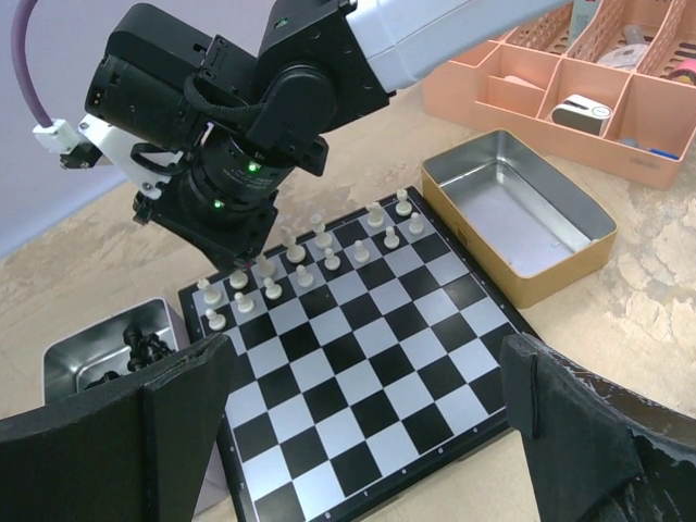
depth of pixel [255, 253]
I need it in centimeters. 38.0 centimeters.
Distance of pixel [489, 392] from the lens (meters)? 0.370 meters.
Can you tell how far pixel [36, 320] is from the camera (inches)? 21.3 inches.
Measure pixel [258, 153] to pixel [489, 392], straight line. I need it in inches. 10.0 inches.
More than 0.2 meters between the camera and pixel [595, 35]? Yes.
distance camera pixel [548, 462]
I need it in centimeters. 10.6 centimeters.
